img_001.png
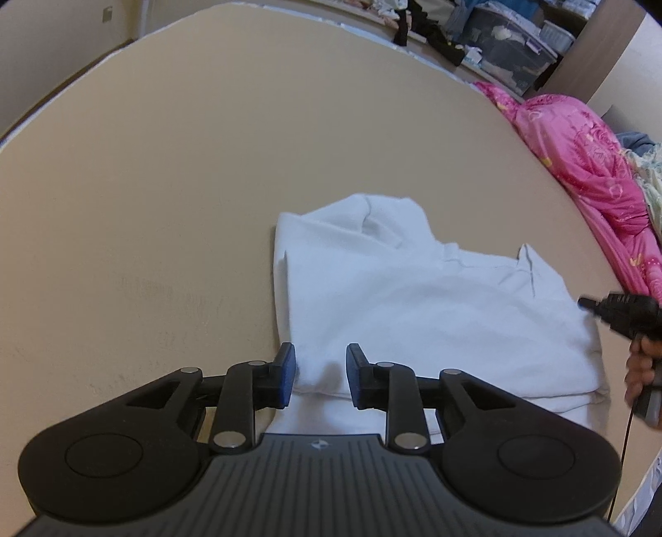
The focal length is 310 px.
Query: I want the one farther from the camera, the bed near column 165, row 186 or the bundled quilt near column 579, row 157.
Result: the bundled quilt
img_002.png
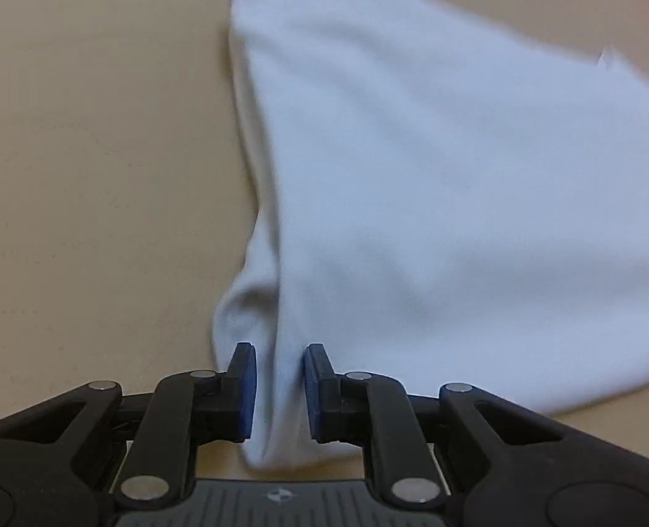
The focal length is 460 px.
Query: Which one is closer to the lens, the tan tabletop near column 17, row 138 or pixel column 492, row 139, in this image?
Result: the tan tabletop near column 17, row 138
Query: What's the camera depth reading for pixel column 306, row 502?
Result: 2.4 inches
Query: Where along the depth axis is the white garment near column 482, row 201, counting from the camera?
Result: 8.2 inches
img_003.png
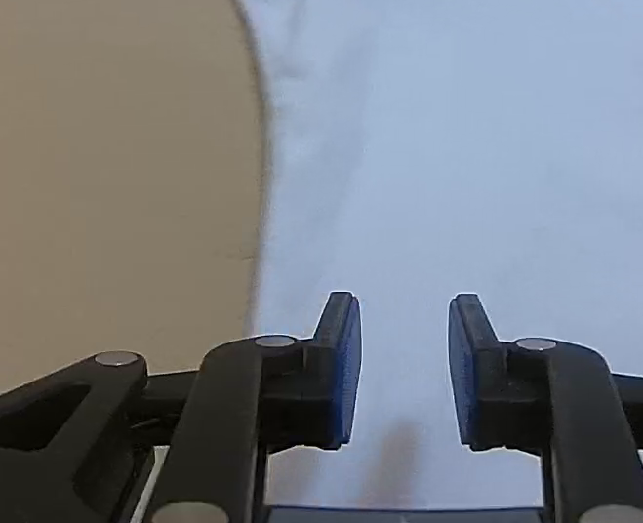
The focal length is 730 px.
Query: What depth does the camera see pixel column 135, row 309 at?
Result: 9.8 inches
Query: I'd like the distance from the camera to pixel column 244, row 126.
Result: 11.5 inches
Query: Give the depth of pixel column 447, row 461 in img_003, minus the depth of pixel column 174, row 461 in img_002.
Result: 6.3 inches
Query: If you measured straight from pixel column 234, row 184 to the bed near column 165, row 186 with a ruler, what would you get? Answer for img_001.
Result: 2.4 inches
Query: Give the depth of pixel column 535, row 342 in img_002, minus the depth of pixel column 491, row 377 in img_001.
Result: -1.4 inches
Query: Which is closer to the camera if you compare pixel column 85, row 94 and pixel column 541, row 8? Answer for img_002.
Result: pixel column 85, row 94
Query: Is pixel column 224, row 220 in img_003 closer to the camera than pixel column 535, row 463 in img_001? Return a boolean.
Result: false
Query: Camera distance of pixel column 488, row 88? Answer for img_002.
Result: 9.6 inches
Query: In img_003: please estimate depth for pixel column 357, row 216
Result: 10.7 inches
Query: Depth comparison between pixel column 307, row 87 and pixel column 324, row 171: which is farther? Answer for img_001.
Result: pixel column 307, row 87
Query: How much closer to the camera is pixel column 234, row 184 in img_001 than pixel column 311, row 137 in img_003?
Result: 1.5 inches
